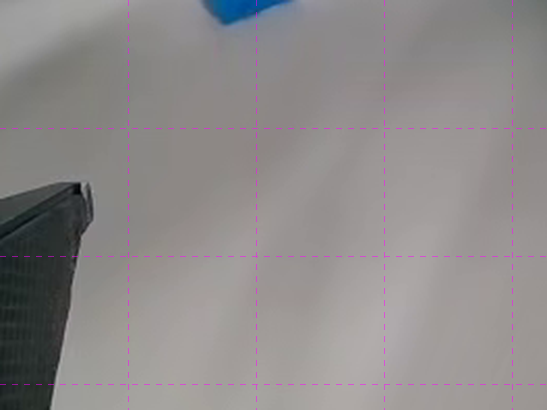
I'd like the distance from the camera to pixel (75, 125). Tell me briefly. 27.3 centimetres from the camera.
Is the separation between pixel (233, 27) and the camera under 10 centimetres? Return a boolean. false
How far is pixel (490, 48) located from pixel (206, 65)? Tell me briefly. Roughly 9.8 centimetres.
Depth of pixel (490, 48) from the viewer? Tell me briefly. It's about 26.6 centimetres away.
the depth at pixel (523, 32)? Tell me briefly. It's about 26.9 centimetres away.
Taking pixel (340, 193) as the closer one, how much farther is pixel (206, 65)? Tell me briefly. Estimated 5.2 centimetres.
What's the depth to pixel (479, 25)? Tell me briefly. Maybe 27.5 centimetres.
